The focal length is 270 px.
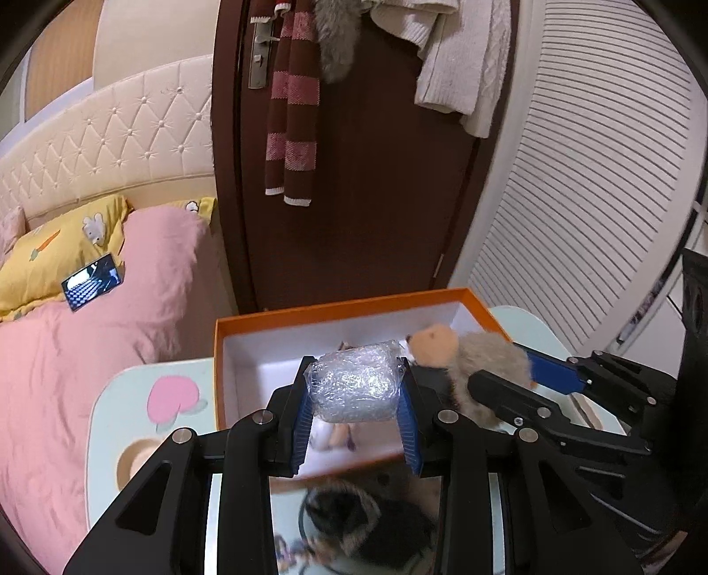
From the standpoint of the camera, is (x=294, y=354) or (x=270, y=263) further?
(x=270, y=263)

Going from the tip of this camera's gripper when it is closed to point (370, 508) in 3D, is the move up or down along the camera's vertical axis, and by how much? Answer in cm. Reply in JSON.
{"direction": "down", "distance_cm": 8.3}

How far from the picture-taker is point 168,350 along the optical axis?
1.276 ft

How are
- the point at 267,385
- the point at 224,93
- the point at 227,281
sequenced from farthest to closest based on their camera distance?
1. the point at 227,281
2. the point at 224,93
3. the point at 267,385

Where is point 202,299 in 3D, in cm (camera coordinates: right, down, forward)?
(-34.4, 0.8, 56.1)

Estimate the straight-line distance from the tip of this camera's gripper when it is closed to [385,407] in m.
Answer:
0.036

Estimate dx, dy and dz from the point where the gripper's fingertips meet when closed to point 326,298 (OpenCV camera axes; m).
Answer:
(-0.089, -0.025, 0.870)

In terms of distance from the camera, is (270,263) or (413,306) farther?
(270,263)

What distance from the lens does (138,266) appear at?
1.474ft

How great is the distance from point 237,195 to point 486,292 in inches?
32.79

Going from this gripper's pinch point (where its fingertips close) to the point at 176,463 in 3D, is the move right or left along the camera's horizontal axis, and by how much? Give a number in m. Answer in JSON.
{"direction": "left", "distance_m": 0.046}

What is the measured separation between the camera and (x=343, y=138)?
61.4 centimetres

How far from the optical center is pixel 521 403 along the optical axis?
3.94 inches

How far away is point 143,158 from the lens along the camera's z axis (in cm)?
51.0

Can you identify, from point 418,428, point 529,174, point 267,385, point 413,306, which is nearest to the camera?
point 418,428

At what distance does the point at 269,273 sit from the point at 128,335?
22.32 inches

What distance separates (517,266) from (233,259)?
87.0cm

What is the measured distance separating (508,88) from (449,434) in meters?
0.903

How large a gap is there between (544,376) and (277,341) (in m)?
0.205

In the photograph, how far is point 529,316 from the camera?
13.61 inches

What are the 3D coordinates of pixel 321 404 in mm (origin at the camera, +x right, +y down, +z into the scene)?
(-12, 42, 99)

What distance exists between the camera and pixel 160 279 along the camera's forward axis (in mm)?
438

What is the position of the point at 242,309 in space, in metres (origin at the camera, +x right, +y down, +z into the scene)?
(-0.402, 0.050, 0.949)

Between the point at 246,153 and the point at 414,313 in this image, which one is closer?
the point at 414,313

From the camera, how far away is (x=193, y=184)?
0.611m

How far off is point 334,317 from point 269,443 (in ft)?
0.535

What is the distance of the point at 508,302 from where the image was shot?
730mm
